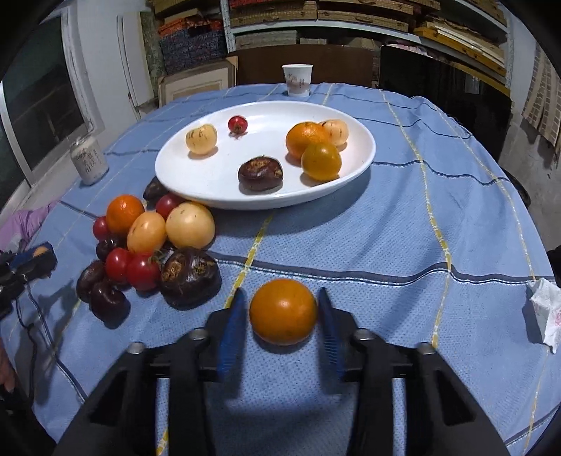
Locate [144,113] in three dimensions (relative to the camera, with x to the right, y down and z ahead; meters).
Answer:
(-1.018, -0.933, 1.155)

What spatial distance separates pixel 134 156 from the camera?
0.32 m

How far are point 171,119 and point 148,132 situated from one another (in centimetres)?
6.8

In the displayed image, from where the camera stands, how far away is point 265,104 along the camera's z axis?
0.993ft

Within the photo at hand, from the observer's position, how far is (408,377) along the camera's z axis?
0.06 meters

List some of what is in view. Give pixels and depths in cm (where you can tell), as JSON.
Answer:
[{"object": "yellow-orange tomato", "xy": [283, 311], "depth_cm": 10.4}, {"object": "crumpled tissue", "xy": [545, 312]}]

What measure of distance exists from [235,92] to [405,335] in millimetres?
672

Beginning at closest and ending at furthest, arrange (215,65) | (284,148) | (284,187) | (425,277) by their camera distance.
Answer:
(425,277)
(284,187)
(284,148)
(215,65)

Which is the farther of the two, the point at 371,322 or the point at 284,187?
the point at 284,187

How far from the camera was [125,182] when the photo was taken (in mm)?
263

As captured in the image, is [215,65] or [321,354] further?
[215,65]

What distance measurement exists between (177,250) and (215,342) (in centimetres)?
9.1

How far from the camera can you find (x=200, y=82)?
3.534 feet

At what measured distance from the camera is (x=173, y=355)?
0.211 ft

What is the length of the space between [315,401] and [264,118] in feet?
1.15

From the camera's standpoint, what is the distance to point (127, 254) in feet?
0.47

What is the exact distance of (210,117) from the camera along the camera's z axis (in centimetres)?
28.3

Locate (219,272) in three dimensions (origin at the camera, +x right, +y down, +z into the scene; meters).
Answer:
(-0.043, 0.023, 0.143)
